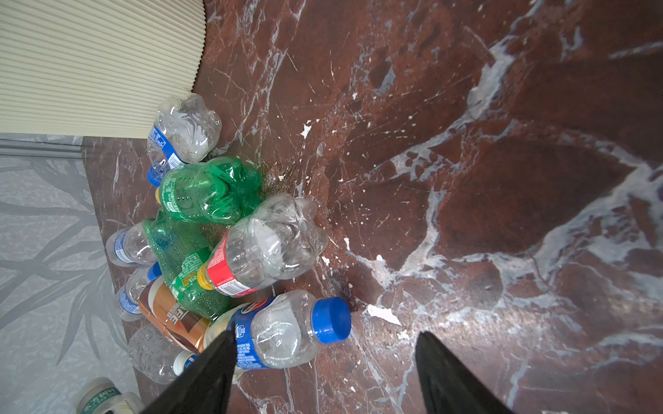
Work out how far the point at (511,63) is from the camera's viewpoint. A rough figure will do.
13 centimeters
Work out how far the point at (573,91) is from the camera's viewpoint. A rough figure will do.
12 centimeters
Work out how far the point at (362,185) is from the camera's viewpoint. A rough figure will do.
18 centimeters
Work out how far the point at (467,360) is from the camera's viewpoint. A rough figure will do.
15 centimeters
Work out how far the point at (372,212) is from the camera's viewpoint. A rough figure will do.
18 centimeters
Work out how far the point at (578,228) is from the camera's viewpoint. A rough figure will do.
12 centimeters
